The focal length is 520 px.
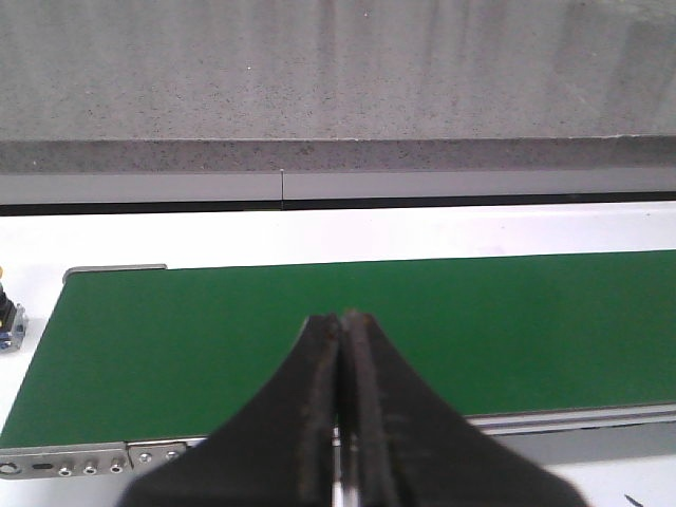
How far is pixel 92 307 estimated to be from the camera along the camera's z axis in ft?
1.273

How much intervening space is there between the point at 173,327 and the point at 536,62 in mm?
624

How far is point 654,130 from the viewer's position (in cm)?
59.0

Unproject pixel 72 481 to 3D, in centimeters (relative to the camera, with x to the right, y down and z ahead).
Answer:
(-18.2, 17.1, 35.6)

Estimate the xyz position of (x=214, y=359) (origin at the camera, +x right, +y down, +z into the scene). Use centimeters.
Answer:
(-8.5, 8.9, 35.6)

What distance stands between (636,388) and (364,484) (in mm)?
350

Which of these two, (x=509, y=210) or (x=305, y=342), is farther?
(x=509, y=210)

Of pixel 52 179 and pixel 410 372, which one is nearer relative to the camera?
pixel 410 372

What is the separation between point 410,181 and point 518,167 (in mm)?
121

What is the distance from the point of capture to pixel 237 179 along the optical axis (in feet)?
1.884

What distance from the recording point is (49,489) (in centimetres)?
35.1

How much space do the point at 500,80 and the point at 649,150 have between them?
199 millimetres

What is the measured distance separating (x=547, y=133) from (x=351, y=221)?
9.32 inches

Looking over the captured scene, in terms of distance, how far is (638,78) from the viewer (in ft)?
2.344

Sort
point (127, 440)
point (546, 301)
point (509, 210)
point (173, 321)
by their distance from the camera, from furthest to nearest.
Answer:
point (509, 210)
point (546, 301)
point (173, 321)
point (127, 440)

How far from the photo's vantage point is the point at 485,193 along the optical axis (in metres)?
0.624

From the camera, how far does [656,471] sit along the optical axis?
377 millimetres

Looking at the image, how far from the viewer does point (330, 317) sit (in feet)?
0.378

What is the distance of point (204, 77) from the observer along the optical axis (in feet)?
2.118

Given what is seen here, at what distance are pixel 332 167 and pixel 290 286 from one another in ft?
0.632

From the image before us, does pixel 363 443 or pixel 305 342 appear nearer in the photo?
pixel 363 443

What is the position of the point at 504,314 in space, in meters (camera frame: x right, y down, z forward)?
(0.127, 0.065, 0.400)

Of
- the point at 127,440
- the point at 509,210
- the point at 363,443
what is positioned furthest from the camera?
the point at 509,210
